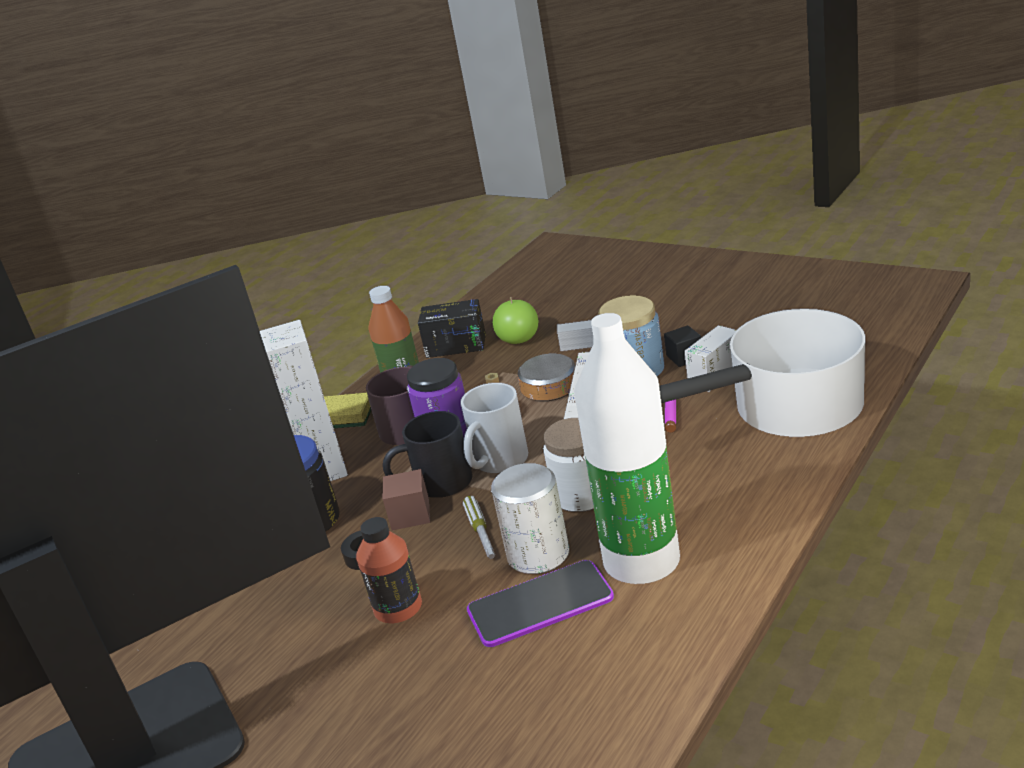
> The mug at (493, 430) is it farther from camera than the can at (530, 518)?
Yep.
> For the box at (710, 352) and pixel (368, 98), which is farther from the camera?
pixel (368, 98)
> Can you tell me whether the block at (575, 335) or pixel (344, 607) is closer to the camera?
pixel (344, 607)
> how far between the can at (530, 518) and pixel (1008, 754)
Report lengths in m. Number only.
1.18
> Does pixel (43, 531) appear closer to the camera than pixel (1008, 754) in this picture?
Yep.
